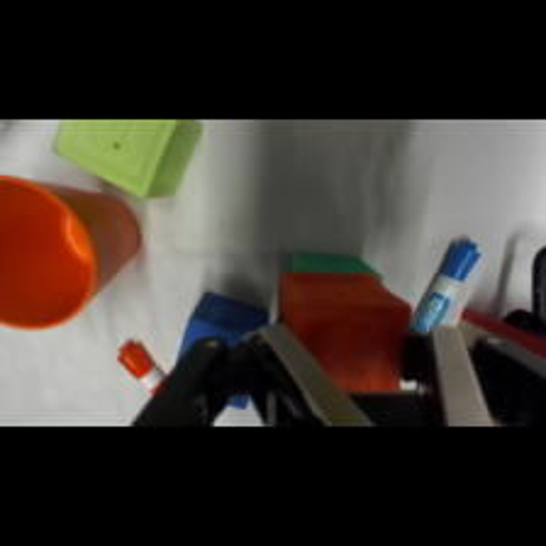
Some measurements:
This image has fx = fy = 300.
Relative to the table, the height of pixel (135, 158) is 5 cm.
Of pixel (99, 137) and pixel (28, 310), pixel (99, 137) is lower.
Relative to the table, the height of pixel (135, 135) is 5 cm.
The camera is 23 cm above the table.
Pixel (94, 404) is 0 cm above the table.
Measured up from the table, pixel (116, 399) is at 0 cm.
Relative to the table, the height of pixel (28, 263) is 4 cm.
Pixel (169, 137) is 5 cm above the table.
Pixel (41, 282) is 4 cm above the table.
